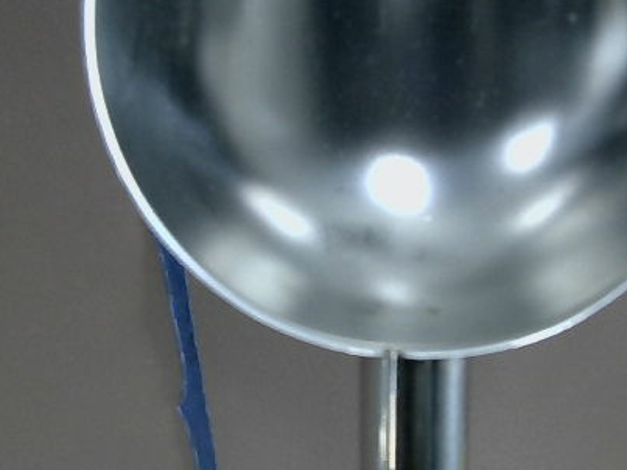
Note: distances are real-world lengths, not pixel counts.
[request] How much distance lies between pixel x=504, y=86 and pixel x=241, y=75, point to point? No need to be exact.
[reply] Around 2 inches, point to point.
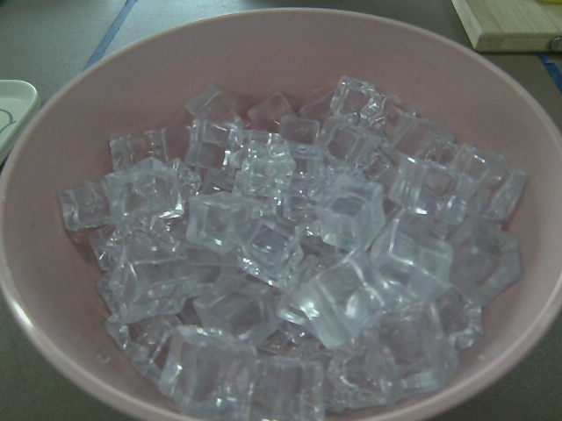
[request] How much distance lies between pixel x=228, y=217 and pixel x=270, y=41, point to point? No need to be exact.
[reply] Around 4 inches, point to point.
